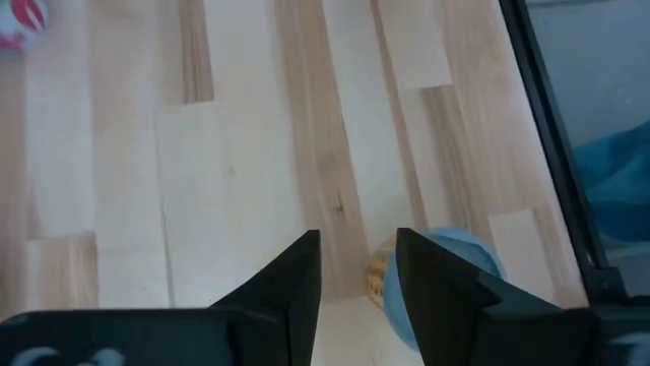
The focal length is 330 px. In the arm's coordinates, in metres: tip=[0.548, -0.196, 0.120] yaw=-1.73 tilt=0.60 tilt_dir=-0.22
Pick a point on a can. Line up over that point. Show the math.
Can: pixel (21, 21)
Going straight down, the gripper lands at: (336, 257)
Offset right in the picture ≈ -0.222 m
Offset up in the picture ≈ 0.162 m
Picture right, in the arm's axes = (cos(yaw), sin(yaw)) = (cos(-1.73), sin(-1.73)) = (-0.159, -0.987)
Picture up, in the arm's axes = (-sin(yaw), cos(yaw)) = (0.987, -0.159)
Move = offset right · picture right + offset up · picture up = -0.222 · (-0.159, -0.987) + 0.162 · (0.987, -0.159) = (0.195, 0.193) m
New position = tip + move = (0.548, -0.196) + (0.195, 0.193) = (0.743, -0.003) m
Length of the move = √(0.195² + 0.193²) = 0.274 m
Lined up to begin with (within 0.02 m)? 0.274 ≥ 0.02, so no
